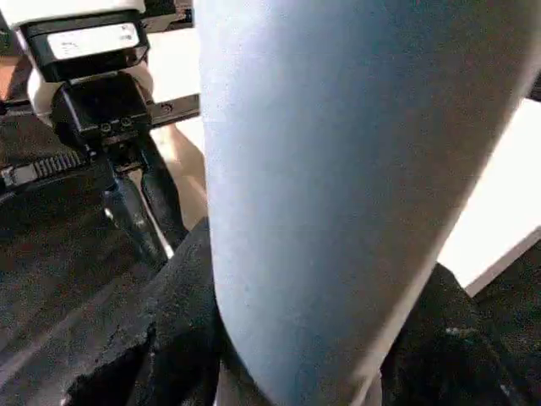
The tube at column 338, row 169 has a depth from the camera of 4.6 cm.
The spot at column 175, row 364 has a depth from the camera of 6.0 cm.
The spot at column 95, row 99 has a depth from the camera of 19.9 cm.
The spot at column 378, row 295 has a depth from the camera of 5.8 cm.
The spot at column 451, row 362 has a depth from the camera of 6.0 cm.
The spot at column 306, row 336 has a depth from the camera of 6.2 cm.
